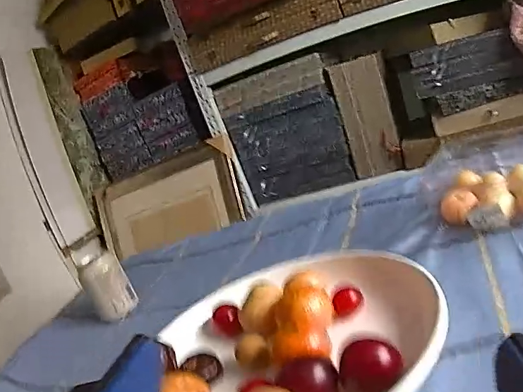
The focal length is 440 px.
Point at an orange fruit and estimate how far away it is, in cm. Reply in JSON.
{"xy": [292, 341], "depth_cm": 29.5}
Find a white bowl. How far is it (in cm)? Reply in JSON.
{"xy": [406, 309], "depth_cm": 33.5}
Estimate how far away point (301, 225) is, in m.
0.630
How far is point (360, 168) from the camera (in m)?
1.464
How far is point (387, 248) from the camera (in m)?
0.476
